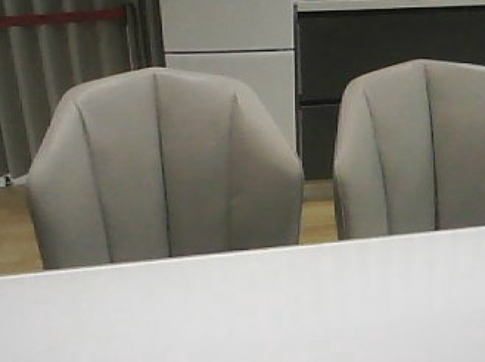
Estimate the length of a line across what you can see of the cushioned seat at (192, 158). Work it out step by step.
True size ≈ 41.5 cm
Opposite edges: (30, 176), (289, 148)
Size in the image = √((289 − 30)² + (176 − 148)²) = 261 px
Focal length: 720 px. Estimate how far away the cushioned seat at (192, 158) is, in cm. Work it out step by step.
Depth = focal length × true size ÷ size in the image = 720 × 41.5 ÷ 261 = 114.5 cm
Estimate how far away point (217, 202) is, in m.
1.274
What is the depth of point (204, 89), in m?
1.269
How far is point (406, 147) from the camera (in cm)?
133.7
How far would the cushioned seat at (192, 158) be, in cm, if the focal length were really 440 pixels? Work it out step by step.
Depth = focal length × true size ÷ size in the image = 440 × 41.5 ÷ 261 = 70.0 cm
